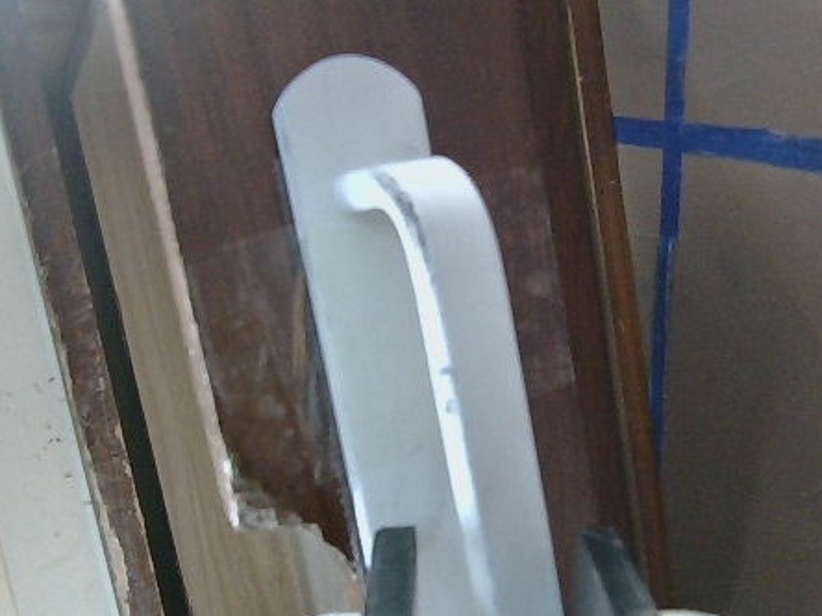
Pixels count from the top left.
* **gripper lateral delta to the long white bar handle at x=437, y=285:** Left by 0.010 metres.
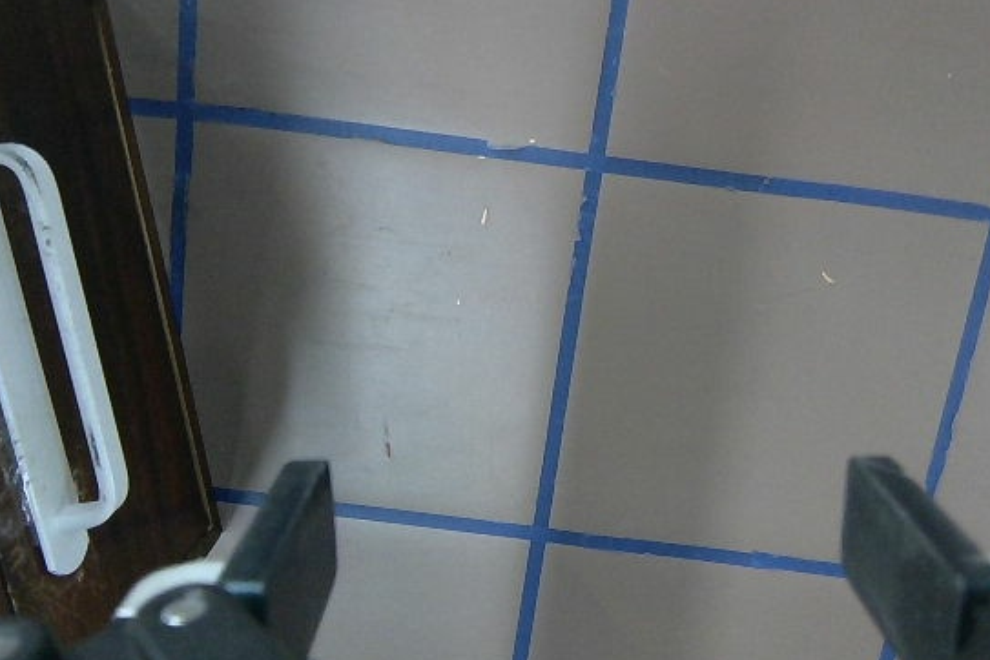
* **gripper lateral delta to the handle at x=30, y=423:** Left by 0.221 metres.
